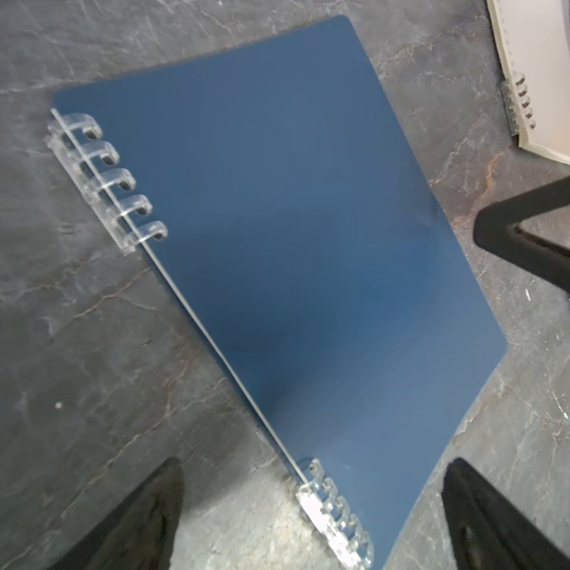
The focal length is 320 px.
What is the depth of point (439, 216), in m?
0.203
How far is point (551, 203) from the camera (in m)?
0.124
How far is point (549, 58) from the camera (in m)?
0.312
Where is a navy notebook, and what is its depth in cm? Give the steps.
Location: (239, 161)
Edges: (183, 62), (449, 440)
Span in pixels = sqrt((449 - 183)^2 + (440 - 62)^2) = 462 px
Real span: about 21.7 cm
Depth = focal length * real span / span in pixels = 320 * 21.7 / 462 = 15.0 cm
